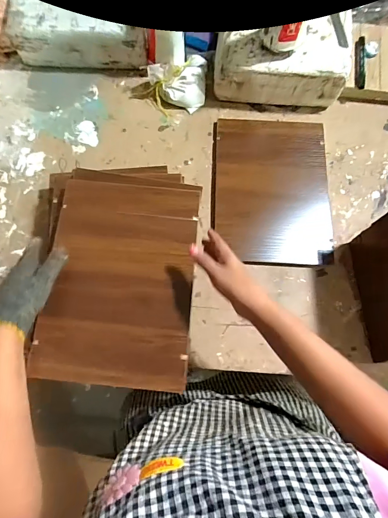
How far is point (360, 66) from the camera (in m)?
0.723
